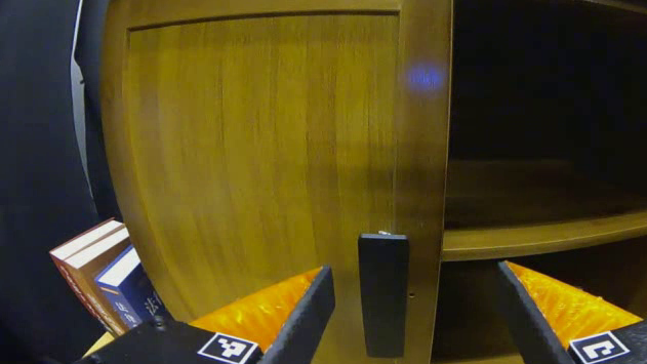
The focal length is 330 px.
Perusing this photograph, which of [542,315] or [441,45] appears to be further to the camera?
[441,45]

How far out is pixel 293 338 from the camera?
10.3 cm

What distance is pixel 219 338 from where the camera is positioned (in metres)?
0.090

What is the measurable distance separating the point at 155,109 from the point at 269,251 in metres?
0.145

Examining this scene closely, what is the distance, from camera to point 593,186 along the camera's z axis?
0.929 feet

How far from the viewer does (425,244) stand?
22.1 centimetres

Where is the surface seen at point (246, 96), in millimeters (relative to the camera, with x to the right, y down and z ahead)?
(-52, -59, 203)

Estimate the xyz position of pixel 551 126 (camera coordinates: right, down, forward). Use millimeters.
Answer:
(374, -96, 440)

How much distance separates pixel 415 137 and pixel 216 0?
168 mm

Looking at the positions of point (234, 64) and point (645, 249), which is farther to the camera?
point (645, 249)

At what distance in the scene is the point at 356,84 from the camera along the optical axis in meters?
0.188

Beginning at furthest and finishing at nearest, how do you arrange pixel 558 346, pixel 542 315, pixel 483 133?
pixel 483 133 → pixel 542 315 → pixel 558 346

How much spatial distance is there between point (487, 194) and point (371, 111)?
188 millimetres

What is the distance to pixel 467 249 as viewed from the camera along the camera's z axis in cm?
20.8

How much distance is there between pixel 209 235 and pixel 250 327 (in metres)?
0.162

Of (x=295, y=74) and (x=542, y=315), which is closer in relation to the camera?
(x=542, y=315)

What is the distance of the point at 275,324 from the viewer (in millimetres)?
109

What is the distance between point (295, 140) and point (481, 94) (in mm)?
376

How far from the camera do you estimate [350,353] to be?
29.2 cm

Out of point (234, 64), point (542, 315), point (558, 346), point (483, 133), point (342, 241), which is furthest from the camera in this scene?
point (483, 133)

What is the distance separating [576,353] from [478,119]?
479mm

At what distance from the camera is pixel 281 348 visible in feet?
0.304

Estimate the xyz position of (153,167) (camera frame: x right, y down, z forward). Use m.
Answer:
(-0.138, -0.006, 0.238)
